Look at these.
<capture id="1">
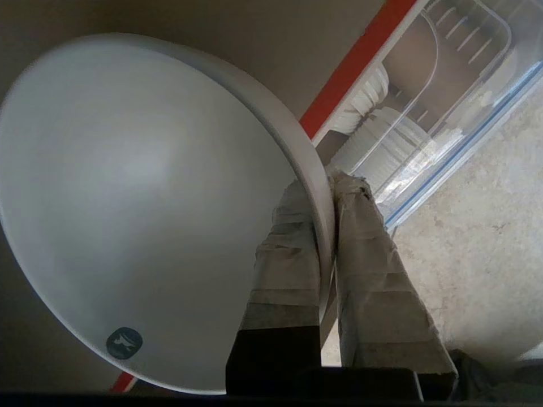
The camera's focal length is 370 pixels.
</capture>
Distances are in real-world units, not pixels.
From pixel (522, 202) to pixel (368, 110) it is 37 centimetres.
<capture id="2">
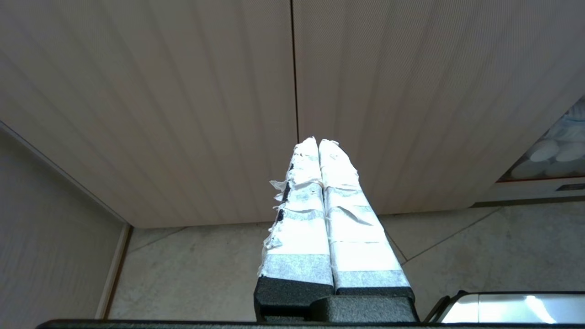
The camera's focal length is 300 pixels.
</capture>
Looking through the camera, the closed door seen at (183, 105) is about 39 centimetres away.
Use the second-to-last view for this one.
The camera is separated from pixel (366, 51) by 14 centimetres.
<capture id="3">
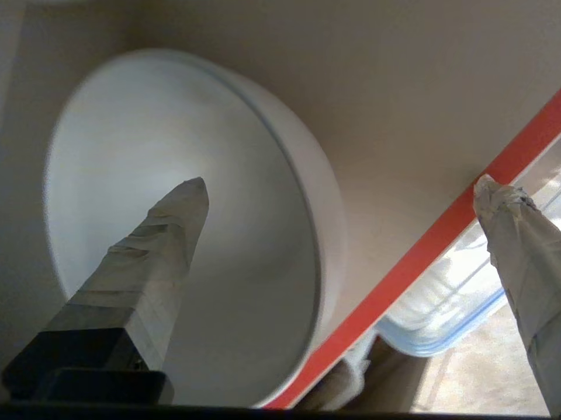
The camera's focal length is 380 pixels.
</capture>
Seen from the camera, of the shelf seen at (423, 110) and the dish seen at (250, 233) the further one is the dish.
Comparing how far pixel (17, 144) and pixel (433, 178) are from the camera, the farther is pixel (17, 144).
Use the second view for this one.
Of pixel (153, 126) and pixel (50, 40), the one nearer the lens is pixel (50, 40).
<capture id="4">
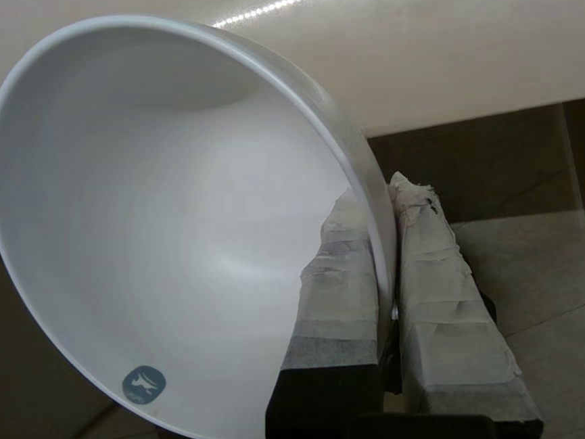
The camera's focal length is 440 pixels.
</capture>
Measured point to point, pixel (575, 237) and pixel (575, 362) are 35 centimetres apart.
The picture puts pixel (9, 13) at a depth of 25 centimetres.
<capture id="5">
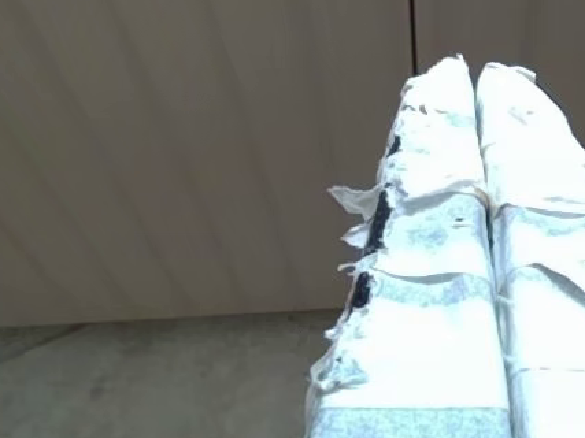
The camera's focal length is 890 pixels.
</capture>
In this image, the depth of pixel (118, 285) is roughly 69 centimetres.
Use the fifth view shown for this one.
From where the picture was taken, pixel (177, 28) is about 43 centimetres away.
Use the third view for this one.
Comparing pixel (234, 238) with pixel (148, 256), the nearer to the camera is pixel (148, 256).
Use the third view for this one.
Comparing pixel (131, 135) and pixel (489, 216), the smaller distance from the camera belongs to pixel (489, 216).
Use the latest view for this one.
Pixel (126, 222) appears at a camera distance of 60 centimetres.
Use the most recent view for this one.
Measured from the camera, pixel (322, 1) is 42 centimetres away.
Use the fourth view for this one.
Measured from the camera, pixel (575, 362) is 105 centimetres away.
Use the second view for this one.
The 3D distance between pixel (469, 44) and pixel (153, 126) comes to 42 centimetres.
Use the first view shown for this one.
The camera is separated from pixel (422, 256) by 61 centimetres.
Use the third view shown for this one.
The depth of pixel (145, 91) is 13 centimetres.
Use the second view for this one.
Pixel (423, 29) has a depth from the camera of 32 centimetres.
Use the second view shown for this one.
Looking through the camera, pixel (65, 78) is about 35 centimetres away.
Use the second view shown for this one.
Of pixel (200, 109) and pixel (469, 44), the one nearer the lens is pixel (469, 44).
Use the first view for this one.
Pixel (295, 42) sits 15 centimetres from the camera.
